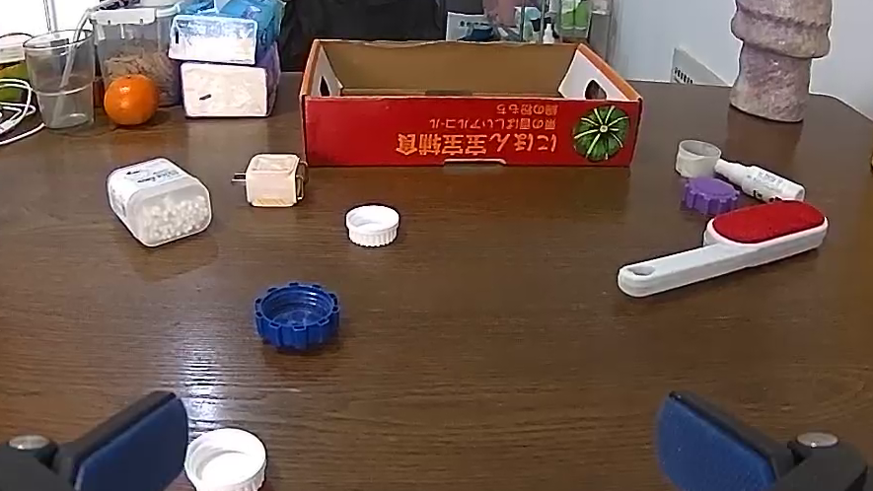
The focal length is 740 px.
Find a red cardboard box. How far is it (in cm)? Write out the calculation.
Location: (376, 103)
Endpoints: (302, 103), (641, 104)
Size in pixels = √((641 - 302)² + (104 - 103)²) = 339 px
Physical size ≈ 32.6 cm
Depth = focal length · physical size / size in pixels = 740 · 32.6 / 339 = 71.2 cm
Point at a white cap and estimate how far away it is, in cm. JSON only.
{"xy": [228, 463], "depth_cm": 34.7}
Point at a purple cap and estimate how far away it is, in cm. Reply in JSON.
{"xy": [710, 196], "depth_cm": 64.0}
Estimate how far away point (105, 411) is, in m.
0.390
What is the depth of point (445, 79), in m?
0.901
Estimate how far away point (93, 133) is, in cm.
77.7
